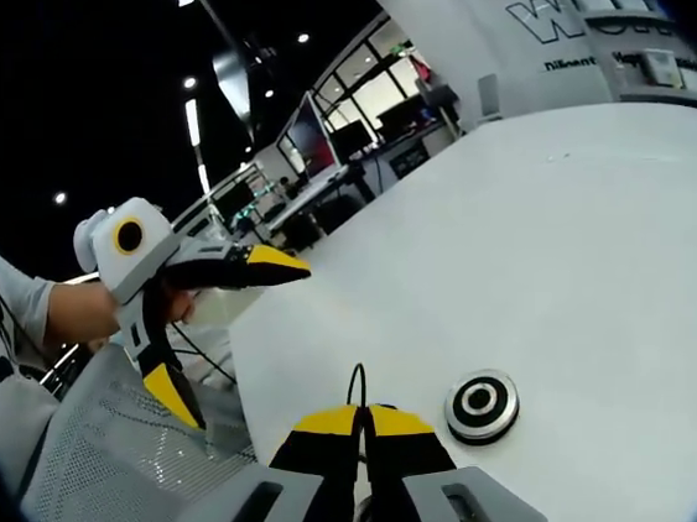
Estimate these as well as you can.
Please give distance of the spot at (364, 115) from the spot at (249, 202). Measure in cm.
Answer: My estimate is 208.1 centimetres.
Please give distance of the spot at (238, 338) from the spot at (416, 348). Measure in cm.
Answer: My estimate is 36.0 centimetres.
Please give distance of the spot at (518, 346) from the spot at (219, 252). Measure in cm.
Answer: My estimate is 23.3 centimetres.
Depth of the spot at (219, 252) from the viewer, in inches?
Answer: It's 7.7 inches away.
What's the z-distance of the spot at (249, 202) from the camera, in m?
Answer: The camera is 3.430 metres from the spot at (249, 202).
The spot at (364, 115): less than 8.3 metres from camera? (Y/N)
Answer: Y
